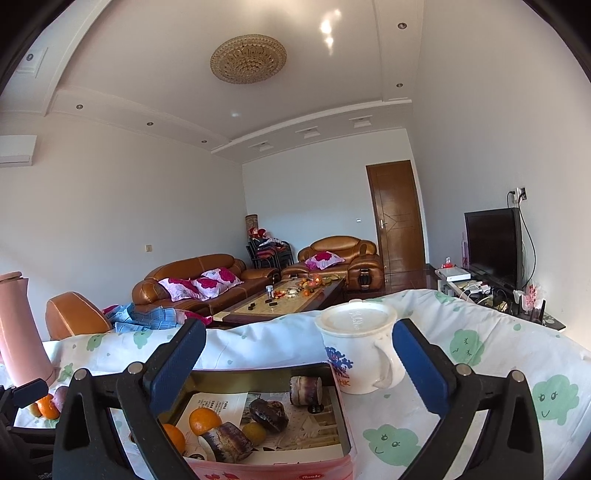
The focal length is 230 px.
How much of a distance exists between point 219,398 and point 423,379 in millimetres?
273

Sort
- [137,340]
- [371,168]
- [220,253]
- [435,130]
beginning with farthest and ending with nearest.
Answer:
[371,168], [220,253], [435,130], [137,340]

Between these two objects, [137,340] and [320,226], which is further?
[320,226]

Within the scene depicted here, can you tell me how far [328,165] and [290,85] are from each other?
2071 millimetres

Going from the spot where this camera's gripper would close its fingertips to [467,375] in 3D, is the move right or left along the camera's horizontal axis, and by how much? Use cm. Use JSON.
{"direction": "right", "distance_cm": 5.9}

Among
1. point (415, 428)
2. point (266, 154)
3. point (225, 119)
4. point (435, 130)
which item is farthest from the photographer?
point (266, 154)

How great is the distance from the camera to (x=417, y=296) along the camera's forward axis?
0.369 meters

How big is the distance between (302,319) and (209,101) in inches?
122.37

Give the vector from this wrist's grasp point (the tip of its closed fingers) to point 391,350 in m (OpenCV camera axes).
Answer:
(0.093, 0.060, 0.071)

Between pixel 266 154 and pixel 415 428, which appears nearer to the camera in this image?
pixel 415 428

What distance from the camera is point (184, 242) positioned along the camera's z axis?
123.37 inches

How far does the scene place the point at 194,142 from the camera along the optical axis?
10.759 ft

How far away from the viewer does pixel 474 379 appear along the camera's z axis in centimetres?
5.2

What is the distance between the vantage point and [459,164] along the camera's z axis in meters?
1.818

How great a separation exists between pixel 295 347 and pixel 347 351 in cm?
12.3

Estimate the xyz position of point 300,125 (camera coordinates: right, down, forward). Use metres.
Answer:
(0.049, -2.180, 3.411)

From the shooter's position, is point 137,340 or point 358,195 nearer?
point 137,340

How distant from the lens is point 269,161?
4.588 metres

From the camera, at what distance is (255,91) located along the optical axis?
2330mm

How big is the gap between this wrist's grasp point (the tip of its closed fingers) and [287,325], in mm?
240

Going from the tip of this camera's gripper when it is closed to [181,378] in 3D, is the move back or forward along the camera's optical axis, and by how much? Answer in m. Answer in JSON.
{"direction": "back", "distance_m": 0.056}

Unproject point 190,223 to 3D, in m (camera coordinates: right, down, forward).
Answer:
(-1.699, -0.489, 3.300)

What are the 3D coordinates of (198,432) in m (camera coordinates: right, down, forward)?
(-0.101, 0.180, 0.160)

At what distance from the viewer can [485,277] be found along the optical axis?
1.181 metres

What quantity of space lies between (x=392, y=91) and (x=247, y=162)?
134.66 inches

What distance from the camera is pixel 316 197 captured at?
14.260 feet

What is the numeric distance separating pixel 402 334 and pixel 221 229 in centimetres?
416.2
